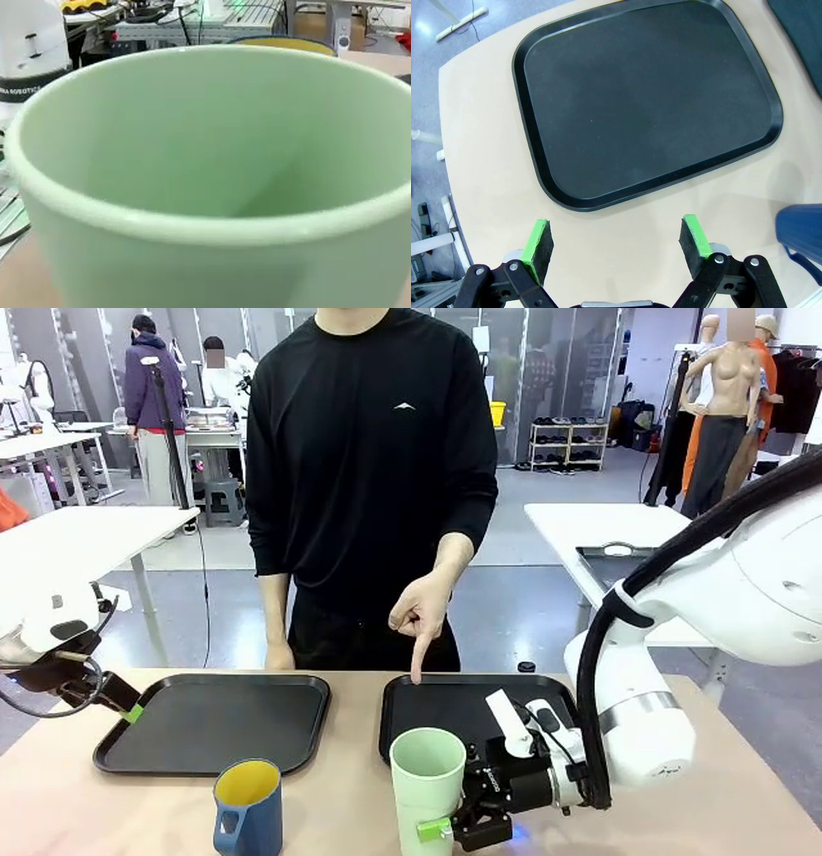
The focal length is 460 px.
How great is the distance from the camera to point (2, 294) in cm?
26.0

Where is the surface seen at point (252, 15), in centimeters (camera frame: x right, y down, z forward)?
(17.8, -54.3, 171.3)

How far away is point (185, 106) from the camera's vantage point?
122 millimetres

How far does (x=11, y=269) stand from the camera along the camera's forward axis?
282 mm

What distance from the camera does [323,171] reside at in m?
0.118

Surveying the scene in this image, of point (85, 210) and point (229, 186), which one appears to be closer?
point (85, 210)

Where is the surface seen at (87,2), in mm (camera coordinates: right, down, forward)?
(-474, -602, 1701)

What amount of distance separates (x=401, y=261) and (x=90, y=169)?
0.075 meters

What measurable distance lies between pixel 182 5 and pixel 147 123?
62.26 inches

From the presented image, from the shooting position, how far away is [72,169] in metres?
0.102

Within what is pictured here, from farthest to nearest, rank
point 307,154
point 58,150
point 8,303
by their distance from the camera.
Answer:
point 8,303, point 307,154, point 58,150

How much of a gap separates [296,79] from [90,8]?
70.50 inches

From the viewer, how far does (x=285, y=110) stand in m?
0.120

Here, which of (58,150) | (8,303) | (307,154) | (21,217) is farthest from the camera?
(21,217)

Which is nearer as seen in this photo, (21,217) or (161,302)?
(161,302)

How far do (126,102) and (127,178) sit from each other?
2.1 cm

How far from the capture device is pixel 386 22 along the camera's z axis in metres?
3.826

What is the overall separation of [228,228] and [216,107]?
7.4 centimetres

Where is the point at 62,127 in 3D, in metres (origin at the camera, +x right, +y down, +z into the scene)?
(-0.032, -0.006, 0.098)

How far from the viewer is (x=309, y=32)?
8.295 ft

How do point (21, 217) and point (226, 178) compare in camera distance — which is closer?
point (226, 178)

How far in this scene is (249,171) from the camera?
13.0 centimetres
